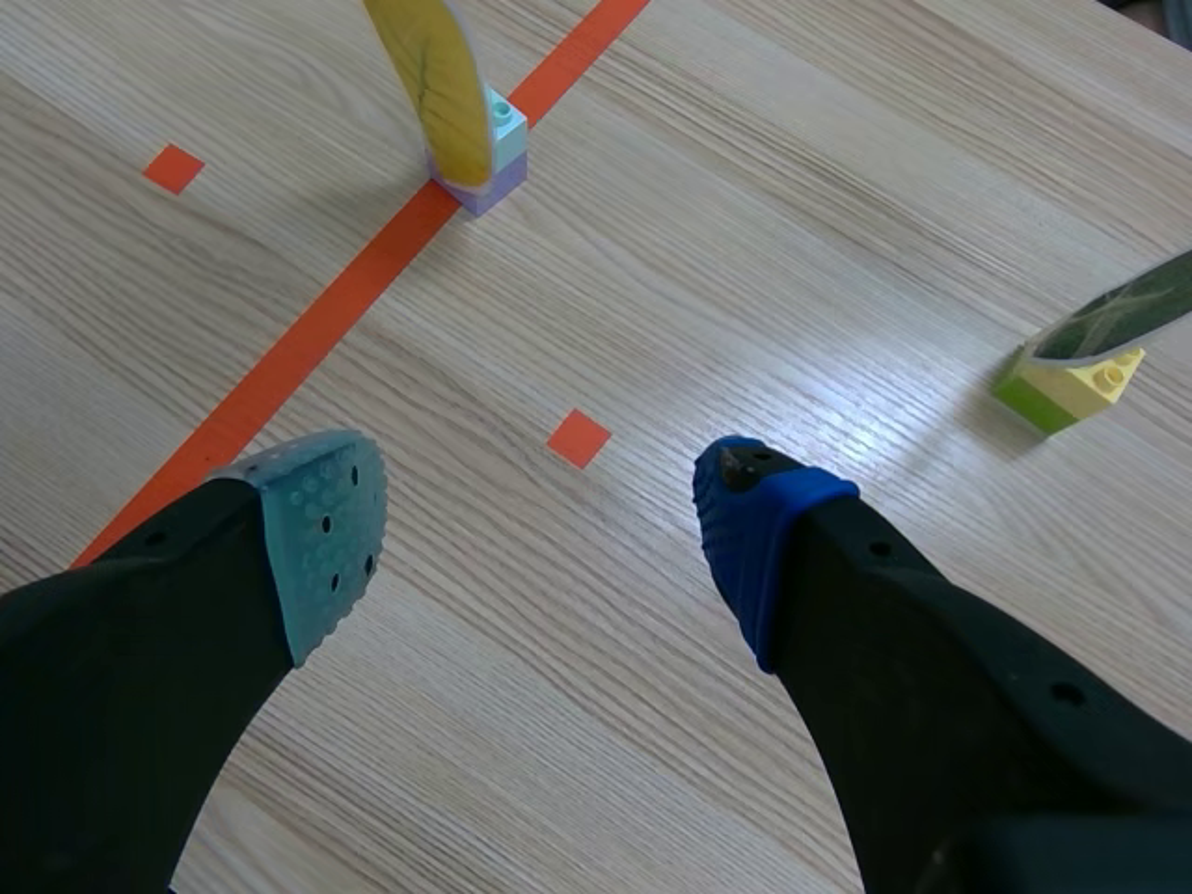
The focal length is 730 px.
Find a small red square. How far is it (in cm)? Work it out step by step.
Position in the image: (578, 438)
Opposite edges: (565, 457), (592, 421)
Size in pixels = sqrt((592 - 565)**2 + (457 - 421)**2) = 45 px
Physical size ~ 2.0 cm
Distance from the camera = focal length * physical size / size in pixels = 730 * 2.0 / 45 = 32.4 cm
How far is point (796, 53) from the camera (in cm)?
40.2
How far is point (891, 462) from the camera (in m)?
0.330
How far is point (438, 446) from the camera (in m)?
0.303
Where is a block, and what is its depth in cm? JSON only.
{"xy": [1049, 395], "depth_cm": 32.2}
